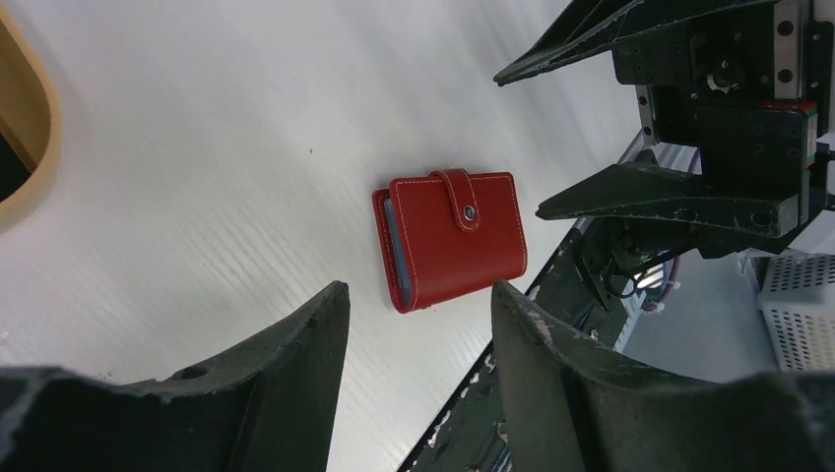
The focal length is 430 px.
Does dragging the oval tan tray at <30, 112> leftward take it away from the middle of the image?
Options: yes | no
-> yes
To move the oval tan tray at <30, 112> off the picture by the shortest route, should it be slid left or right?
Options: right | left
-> left
